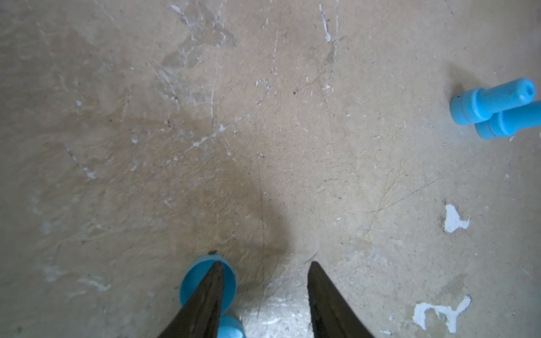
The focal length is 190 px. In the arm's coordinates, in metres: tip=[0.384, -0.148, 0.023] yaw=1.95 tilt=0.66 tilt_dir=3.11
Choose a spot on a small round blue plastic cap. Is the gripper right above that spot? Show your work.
Small round blue plastic cap: pixel (200, 266)
Spot straight below the gripper: (262, 265)
Gap right in the image ≈ -0.033 m
Gap up in the image ≈ 0.003 m
Image right, in the arm's axes = (cos(yaw), sin(yaw)) = (cos(1.95), sin(1.95)) = (-0.370, 0.929)
Image up, in the arm's axes = (-sin(yaw), cos(yaw)) = (-0.929, -0.370)
Move = gap right · image right + gap up · image up = -0.033 · (-0.370, 0.929) + 0.003 · (-0.929, -0.370) = (0.009, -0.032) m
Target = tip + move = (0.384, -0.148) + (0.009, -0.032) = (0.393, -0.180) m
Length of the move = √(0.009² + (-0.032)²) = 0.033 m
Lined up (within 0.02 m)? 0.033 ≥ 0.02, so no
